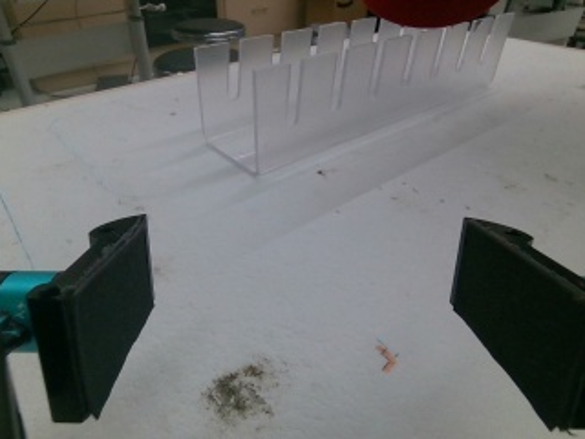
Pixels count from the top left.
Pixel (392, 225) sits 0.22 meters from the camera.
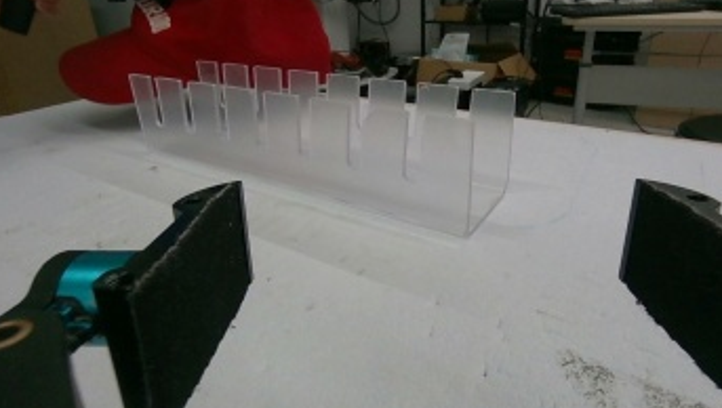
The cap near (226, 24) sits 0.44 meters from the camera.
